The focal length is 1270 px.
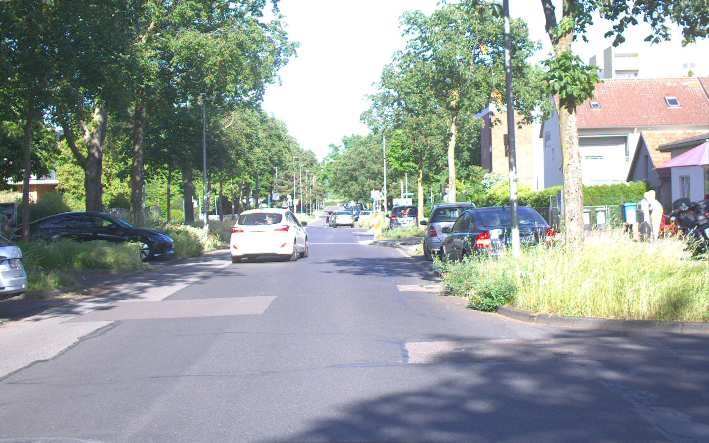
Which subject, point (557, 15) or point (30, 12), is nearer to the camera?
point (557, 15)

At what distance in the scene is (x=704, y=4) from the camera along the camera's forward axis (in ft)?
54.0

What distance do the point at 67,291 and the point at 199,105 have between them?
34923 mm

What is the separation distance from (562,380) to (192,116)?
157 feet

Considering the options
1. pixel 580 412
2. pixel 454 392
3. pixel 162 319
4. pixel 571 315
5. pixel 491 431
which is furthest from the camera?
pixel 162 319

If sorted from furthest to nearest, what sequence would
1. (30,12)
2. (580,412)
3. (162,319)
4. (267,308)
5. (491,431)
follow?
1. (30,12)
2. (267,308)
3. (162,319)
4. (580,412)
5. (491,431)

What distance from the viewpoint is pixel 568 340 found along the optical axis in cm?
1347

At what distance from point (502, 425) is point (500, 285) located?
923 centimetres

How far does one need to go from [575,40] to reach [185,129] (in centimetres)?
4064

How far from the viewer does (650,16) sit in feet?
66.3

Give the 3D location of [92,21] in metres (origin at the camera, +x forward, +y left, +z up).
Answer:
(27.61, 5.67, 4.24)

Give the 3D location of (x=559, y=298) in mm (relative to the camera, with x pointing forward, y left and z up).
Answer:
(16288, -2672, -1045)

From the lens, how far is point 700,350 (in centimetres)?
1219

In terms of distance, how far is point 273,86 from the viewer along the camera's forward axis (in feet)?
145

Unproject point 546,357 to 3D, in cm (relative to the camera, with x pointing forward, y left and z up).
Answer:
(1202, -185, -133)

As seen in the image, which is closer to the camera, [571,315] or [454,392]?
[454,392]

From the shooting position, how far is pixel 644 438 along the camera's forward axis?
794 cm

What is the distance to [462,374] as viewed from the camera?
10849mm

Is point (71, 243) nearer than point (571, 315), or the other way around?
point (571, 315)

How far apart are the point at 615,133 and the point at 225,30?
40.4 metres

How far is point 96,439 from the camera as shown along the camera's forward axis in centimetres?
822

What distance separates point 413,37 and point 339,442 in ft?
110

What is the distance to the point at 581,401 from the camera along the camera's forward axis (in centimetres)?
934
